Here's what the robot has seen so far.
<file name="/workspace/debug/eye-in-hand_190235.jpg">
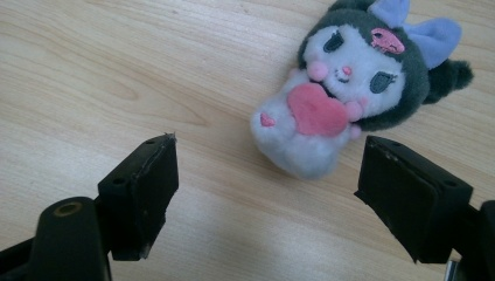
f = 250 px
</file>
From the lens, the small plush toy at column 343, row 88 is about 13.0 centimetres away.
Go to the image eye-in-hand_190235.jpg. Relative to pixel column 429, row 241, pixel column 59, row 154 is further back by 9.6 centimetres.
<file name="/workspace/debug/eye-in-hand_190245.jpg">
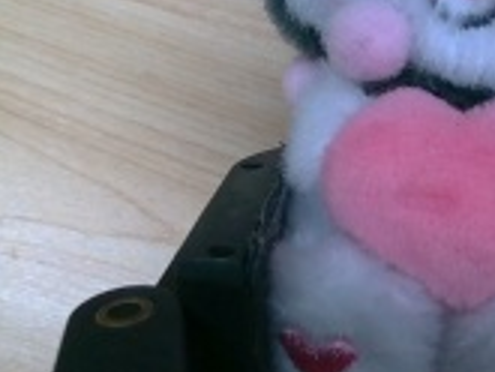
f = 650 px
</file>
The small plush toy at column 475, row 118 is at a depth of 6.9 centimetres.
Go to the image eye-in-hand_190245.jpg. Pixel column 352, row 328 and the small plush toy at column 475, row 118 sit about 2.7 centimetres from each other.
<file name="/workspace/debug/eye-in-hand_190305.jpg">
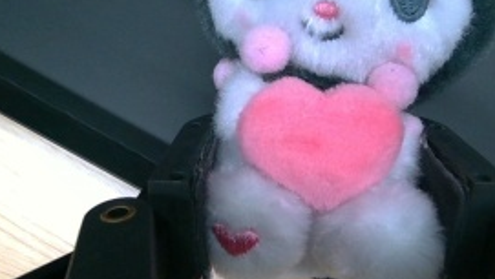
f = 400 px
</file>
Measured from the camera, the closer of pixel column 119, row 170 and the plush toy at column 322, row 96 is the plush toy at column 322, row 96.
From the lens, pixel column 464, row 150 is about 8.3 centimetres away.
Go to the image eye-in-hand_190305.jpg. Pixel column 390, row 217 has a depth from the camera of 6.8 centimetres.
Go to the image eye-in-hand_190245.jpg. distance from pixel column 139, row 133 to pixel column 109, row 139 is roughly 0.7 centimetres
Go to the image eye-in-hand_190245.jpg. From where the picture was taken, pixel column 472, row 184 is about 6.6 centimetres away.
